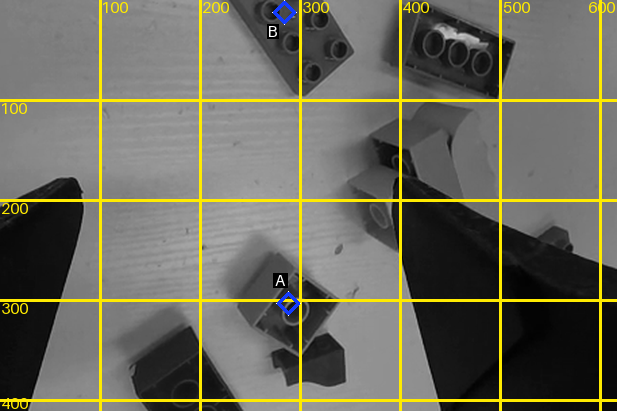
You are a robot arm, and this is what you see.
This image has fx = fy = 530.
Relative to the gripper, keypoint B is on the right.
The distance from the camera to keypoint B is 9 in.
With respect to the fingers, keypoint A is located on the right.
